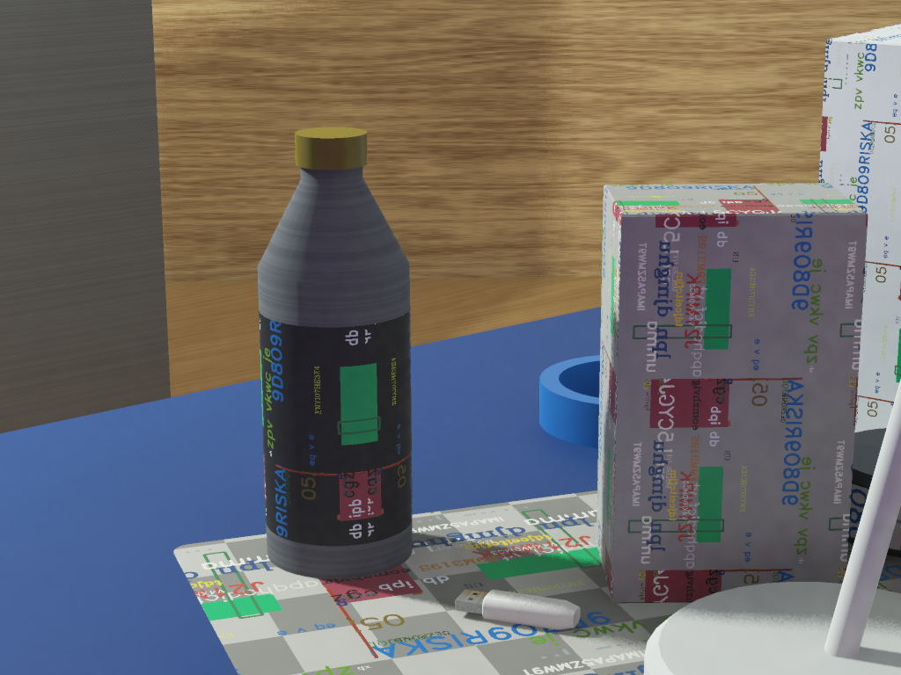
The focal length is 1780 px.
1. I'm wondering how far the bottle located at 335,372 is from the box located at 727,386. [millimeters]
About 159 mm apart.
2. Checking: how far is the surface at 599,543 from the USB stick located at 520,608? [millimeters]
Somewhere around 81 mm.
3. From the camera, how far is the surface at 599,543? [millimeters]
Looks like 778 mm.
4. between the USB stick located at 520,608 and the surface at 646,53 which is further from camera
The surface at 646,53 sits farther back.
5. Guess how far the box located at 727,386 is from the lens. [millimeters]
It's about 707 mm away.
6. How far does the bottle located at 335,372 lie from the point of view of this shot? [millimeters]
732 mm.
